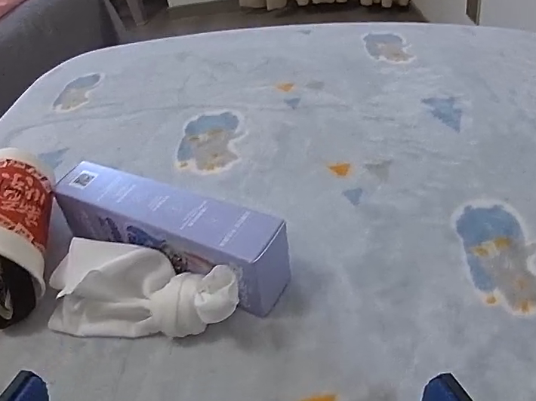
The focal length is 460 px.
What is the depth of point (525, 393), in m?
0.181
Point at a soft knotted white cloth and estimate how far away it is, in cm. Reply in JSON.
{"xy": [115, 288], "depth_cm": 23.4}
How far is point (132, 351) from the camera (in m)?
0.236
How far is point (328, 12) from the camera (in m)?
1.690
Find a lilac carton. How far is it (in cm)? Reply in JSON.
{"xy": [199, 234], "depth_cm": 22.6}
